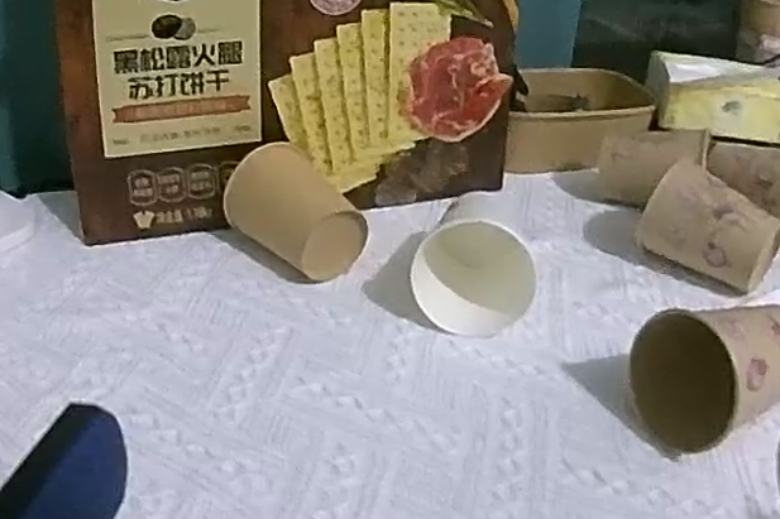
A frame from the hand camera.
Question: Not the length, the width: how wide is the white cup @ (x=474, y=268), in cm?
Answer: 7.0 centimetres.

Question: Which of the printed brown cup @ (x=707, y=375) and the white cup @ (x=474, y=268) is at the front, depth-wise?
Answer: The printed brown cup.

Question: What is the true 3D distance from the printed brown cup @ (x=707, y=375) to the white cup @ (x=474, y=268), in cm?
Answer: 14.4 centimetres.

